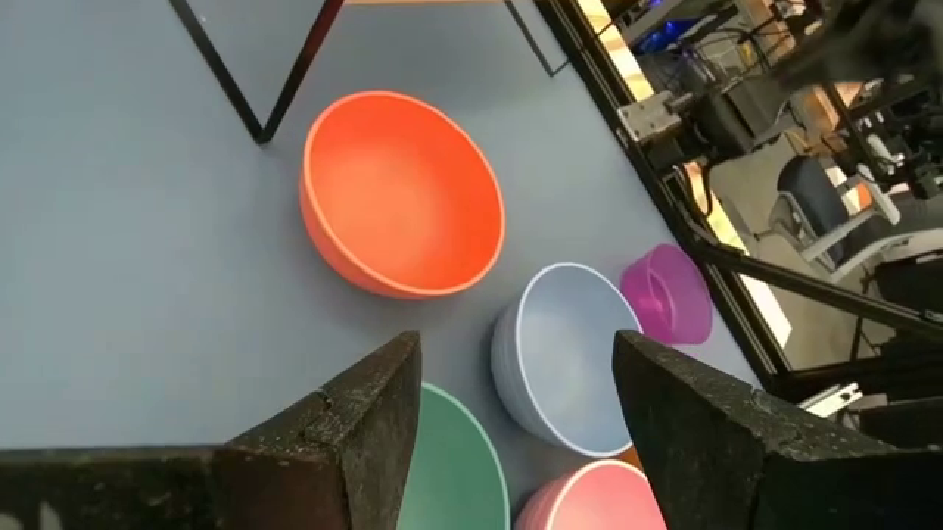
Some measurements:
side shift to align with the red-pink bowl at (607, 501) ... 9 cm to the right
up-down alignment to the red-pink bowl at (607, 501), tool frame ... 24 cm down
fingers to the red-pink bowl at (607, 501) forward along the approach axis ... 19 cm
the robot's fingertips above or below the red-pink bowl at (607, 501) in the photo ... above
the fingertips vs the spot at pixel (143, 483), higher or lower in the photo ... higher
